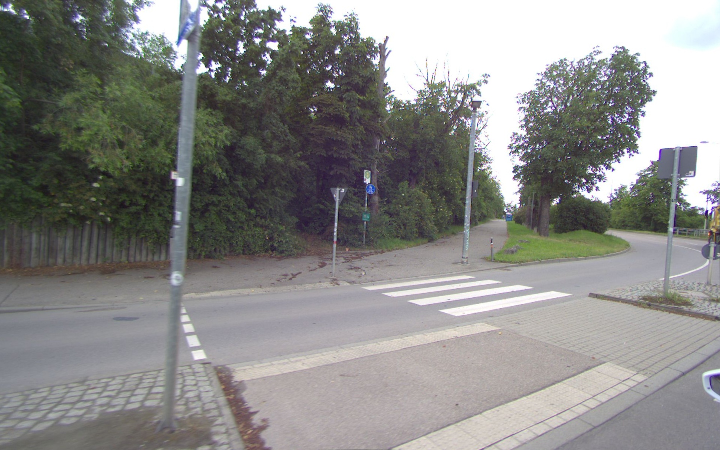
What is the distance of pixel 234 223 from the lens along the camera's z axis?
12302 millimetres

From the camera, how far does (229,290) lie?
8.19 metres

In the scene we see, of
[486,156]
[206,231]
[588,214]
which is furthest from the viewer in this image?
[486,156]

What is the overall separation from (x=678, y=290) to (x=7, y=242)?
50.2 ft

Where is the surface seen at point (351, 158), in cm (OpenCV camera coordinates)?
(-42, -258, 1418)

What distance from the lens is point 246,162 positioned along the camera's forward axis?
498 inches

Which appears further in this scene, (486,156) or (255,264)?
(486,156)

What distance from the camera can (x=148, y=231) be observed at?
1052 cm

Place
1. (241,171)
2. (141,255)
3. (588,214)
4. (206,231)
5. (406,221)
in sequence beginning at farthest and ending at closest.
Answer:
(588,214) > (406,221) > (241,171) > (206,231) > (141,255)

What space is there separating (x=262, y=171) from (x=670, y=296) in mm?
11672

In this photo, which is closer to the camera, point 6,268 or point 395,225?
point 6,268

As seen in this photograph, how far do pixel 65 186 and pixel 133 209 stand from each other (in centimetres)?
172

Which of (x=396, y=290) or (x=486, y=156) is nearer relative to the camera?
(x=396, y=290)

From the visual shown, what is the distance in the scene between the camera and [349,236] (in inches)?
632

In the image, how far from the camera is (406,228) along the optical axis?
65.0 ft

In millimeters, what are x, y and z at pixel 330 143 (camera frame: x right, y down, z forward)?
(-1236, -3095, 14163)

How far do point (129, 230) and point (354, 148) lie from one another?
8168 millimetres

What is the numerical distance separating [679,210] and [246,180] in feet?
230

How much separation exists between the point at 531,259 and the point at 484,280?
19.9ft

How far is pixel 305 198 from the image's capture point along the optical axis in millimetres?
19880

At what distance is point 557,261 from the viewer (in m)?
14.9

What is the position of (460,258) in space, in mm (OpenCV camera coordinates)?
(3583, 1074, 13523)

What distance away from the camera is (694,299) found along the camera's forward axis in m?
7.18
